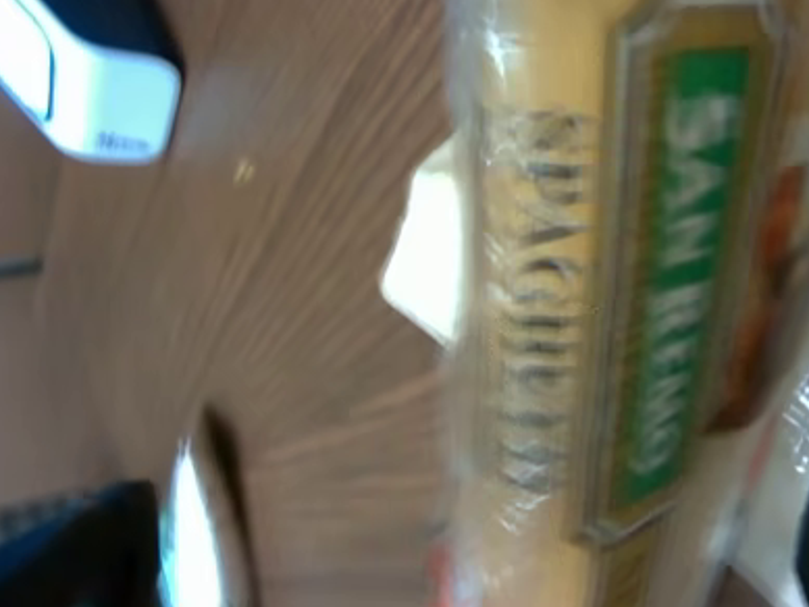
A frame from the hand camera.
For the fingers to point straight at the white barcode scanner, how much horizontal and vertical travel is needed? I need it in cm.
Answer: 22.5 centimeters left; 3.2 centimeters up
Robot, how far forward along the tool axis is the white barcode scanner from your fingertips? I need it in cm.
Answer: roughly 31.5 centimeters
